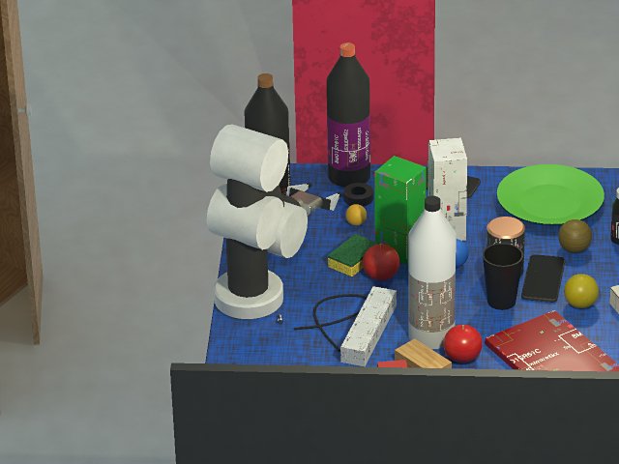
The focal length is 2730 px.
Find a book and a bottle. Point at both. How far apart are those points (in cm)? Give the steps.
Book: at (548, 347), depth ≈ 514.6 cm
Bottle: at (348, 120), depth ≈ 553.6 cm
Difference across the image ≈ 57.8 cm
Depth difference = 553.6 - 514.6 = 39.0 cm
Distance = √(difference across the image² + depth difference²) = √(57.8² + 39.0²) = 69.7 cm
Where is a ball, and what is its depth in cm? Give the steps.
Location: (581, 291)
Edges: (564, 290), (598, 290)
Span in pixels = 598 - 564 = 34 px
Real span ≈ 6.5 cm
Depth = focal length × real span / span in pixels = 2730 × 6.5 / 34 = 521.9 cm
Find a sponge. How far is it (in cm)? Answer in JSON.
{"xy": [350, 255], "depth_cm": 537.9}
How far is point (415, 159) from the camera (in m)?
6.972
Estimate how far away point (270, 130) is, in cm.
541.7
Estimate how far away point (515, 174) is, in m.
5.620
